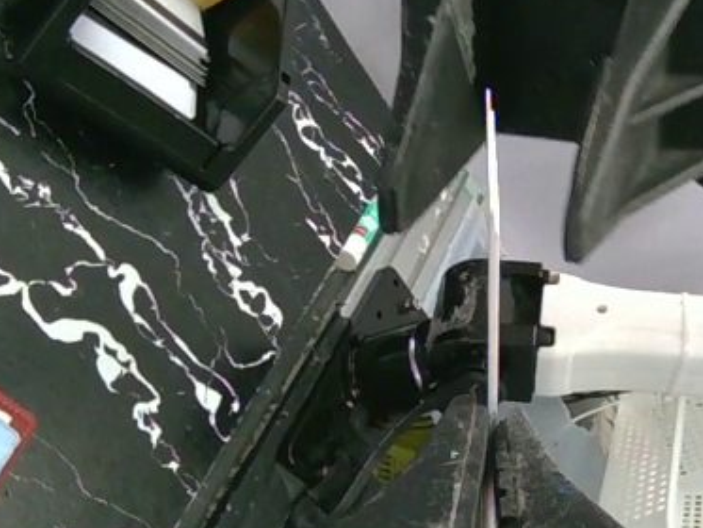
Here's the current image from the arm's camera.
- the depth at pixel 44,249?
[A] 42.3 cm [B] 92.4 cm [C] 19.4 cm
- [A]
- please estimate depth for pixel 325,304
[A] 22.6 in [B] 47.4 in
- [A]
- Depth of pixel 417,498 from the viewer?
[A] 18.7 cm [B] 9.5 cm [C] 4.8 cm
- [B]
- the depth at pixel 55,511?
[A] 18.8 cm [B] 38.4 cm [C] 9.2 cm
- [B]
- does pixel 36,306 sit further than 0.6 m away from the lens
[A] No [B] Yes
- [A]
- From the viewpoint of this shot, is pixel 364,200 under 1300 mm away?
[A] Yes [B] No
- [A]
